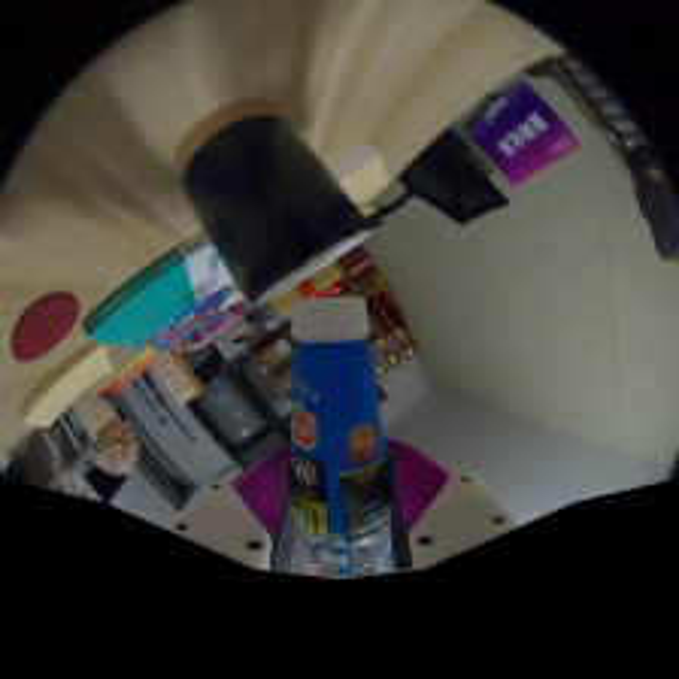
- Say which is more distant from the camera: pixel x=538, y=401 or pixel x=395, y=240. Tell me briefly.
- Out of pixel x=538, y=401 and pixel x=395, y=240, the one further from the camera is pixel x=395, y=240.
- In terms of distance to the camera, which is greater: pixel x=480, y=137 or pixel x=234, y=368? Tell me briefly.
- As for pixel x=480, y=137 and pixel x=234, y=368, the farther away is pixel x=234, y=368.
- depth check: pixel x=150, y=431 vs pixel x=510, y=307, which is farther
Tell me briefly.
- Of pixel x=150, y=431 and pixel x=510, y=307, the more distant from the viewpoint is pixel x=150, y=431.
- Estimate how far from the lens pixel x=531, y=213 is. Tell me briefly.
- Pixel x=531, y=213 lies at roughly 1.12 metres from the camera.
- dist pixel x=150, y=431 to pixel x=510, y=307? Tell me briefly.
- The vector from pixel x=150, y=431 to pixel x=510, y=307 has a length of 4.57 metres.
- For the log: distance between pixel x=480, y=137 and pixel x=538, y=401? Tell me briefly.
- The actual distance between pixel x=480, y=137 and pixel x=538, y=401 is close to 2.24 metres.
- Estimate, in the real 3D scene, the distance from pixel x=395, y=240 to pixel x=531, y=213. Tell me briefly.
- The distance of pixel x=395, y=240 from pixel x=531, y=213 is about 1.56 metres.
